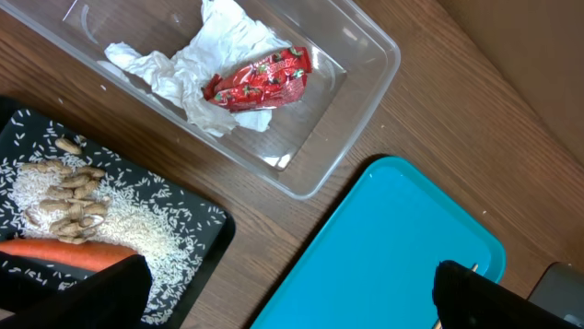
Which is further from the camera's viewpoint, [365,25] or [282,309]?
[282,309]

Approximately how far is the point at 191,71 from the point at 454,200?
0.408 meters

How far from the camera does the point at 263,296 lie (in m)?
0.397

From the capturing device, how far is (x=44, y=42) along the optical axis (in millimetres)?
308

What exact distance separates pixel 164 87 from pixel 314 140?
0.188m

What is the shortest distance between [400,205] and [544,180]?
0.909ft

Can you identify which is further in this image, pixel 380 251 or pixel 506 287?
pixel 506 287

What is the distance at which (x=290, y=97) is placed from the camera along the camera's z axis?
1.087ft

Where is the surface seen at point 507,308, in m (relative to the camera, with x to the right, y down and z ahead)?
(0.048, 0.032, 0.065)

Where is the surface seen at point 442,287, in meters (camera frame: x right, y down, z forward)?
(0.046, 0.038, 0.091)

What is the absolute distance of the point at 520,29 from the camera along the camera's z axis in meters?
0.371

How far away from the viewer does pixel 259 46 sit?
1.094ft

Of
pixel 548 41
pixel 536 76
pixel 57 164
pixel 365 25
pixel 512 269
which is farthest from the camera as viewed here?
pixel 512 269

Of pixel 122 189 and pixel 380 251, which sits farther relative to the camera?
pixel 380 251

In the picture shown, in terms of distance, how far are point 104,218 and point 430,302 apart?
471 mm

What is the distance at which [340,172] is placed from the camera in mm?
403

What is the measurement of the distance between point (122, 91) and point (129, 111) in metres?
0.022

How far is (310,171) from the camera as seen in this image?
1.285 feet

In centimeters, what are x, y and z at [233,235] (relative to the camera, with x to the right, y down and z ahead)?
(-7.2, 8.7, 36.8)

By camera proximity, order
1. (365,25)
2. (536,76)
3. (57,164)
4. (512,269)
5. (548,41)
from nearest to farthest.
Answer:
(365,25), (57,164), (548,41), (536,76), (512,269)

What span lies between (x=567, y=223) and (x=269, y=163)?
21.29 inches

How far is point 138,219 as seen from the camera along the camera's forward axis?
0.342 metres

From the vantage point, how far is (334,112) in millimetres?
392
